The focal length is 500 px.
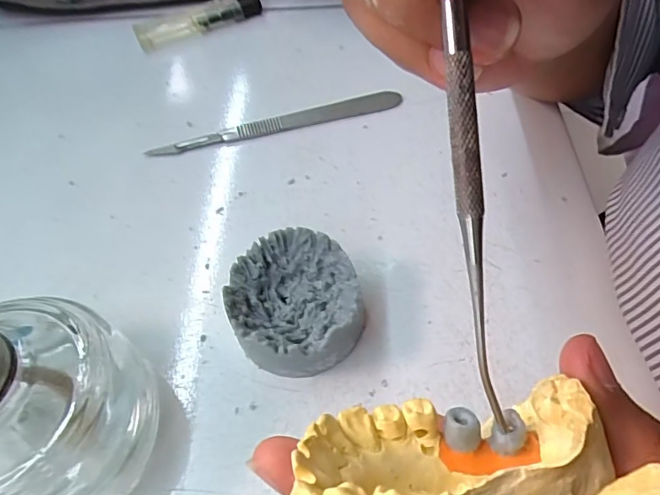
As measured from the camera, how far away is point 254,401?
0.192 metres

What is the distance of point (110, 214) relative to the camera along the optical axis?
24.7 cm

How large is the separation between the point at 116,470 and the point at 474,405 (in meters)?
0.131

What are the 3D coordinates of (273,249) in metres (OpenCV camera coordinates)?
(-0.023, 0.001, 0.203)

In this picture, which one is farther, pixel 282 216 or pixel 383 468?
pixel 282 216

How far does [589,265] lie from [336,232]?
4.37 inches

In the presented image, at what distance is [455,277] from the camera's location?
0.217m

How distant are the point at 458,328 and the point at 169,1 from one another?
0.295 m

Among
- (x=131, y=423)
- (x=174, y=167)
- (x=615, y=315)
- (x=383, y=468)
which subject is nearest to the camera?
(x=383, y=468)

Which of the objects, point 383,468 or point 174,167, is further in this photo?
point 174,167

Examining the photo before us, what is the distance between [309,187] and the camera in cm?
25.1

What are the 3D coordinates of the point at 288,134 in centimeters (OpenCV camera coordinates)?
(-2.3, -6.1, 27.1)

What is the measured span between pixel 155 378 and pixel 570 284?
6.94 inches

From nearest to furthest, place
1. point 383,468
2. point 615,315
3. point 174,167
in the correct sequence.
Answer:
point 383,468
point 615,315
point 174,167

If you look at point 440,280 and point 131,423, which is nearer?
point 131,423

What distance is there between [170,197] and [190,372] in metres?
0.094

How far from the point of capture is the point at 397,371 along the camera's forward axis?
196 millimetres

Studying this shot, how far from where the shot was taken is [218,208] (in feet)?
0.806

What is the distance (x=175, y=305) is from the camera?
0.711ft

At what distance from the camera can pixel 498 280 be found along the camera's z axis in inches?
8.51

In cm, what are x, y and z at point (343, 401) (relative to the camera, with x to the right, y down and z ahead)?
(0.5, 5.8, 19.0)

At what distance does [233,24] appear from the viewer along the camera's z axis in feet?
1.090

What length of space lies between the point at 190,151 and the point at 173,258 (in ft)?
0.220
